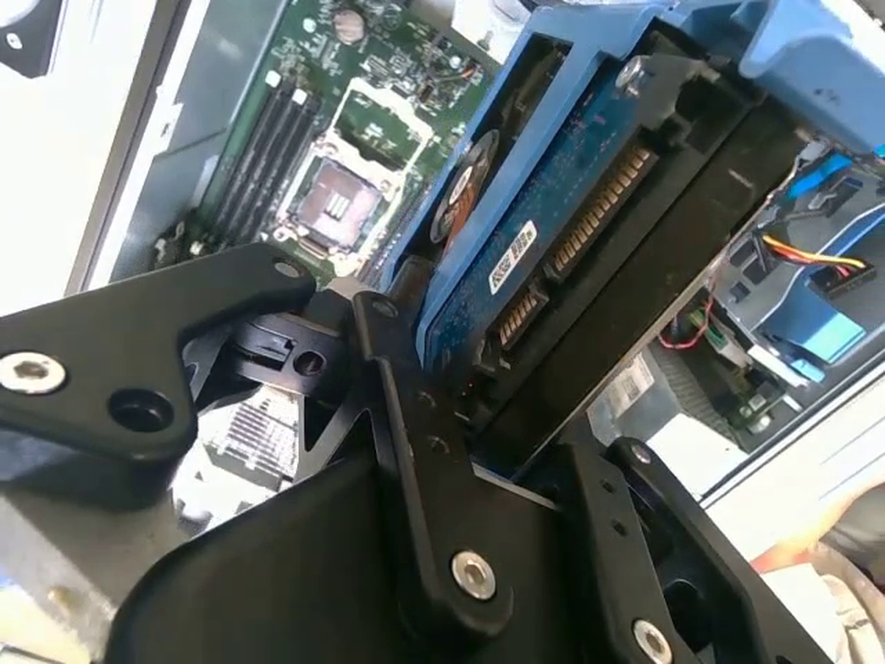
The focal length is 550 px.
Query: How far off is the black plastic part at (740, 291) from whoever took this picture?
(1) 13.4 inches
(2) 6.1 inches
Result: 1
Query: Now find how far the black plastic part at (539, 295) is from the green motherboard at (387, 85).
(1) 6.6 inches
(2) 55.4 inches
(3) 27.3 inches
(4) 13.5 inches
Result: 4
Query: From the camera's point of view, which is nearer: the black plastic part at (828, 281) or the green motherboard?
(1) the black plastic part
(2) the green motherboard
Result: 1
